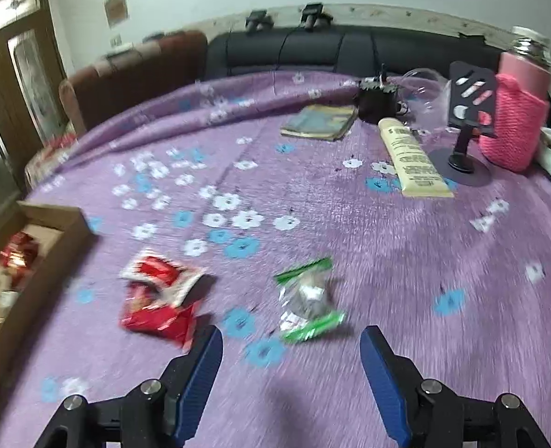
From the viewpoint of this photo, the pink knitted bottle at (x=517, y=118) is 21.8 cm away.
The spot at (x=349, y=215) and the booklet at (x=322, y=120) sit about 19.9 cm from each other.
The cream tube at (x=415, y=160) appears at a camera distance of 26.0 cm.
Checking the phone stand at (x=466, y=127) against the booklet at (x=322, y=120), the one with less depth is the phone stand.
The camera sees the cardboard box at (x=53, y=220) at a depth of 27.4 cm.
The photo places the dark sofa at (x=340, y=53) at a depth of 114.4 cm.
